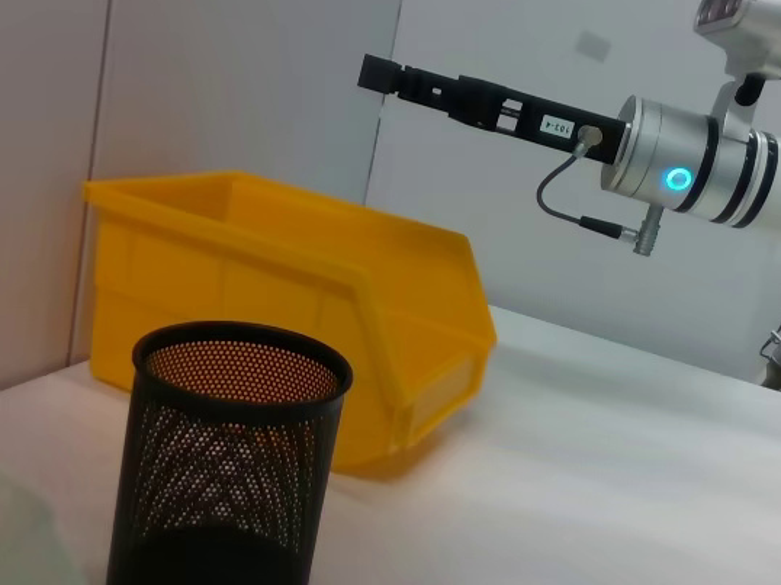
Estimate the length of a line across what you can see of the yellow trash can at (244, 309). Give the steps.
Physical size ≈ 24.3 cm
Opposite edges: (94, 267), (484, 376)
Apparent size = sqrt((484 - 94)^2 + (376 - 267)^2) = 405 px
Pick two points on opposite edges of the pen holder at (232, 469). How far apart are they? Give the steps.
Physical size ≈ 7.7 cm
Opposite edges: (124, 447), (330, 471)
Apparent size = sqrt((330 - 124)^2 + (471 - 447)^2) = 207 px
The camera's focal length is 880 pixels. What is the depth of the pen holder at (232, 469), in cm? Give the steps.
Distance = focal length * physical size / apparent size = 880 * 7.7 / 207 = 32.7 cm
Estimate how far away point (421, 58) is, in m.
0.887
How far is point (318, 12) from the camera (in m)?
0.739
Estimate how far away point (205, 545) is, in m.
0.325
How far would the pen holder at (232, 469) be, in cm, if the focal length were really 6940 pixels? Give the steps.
Distance = focal length * physical size / apparent size = 6940 * 7.7 / 207 = 258.2 cm
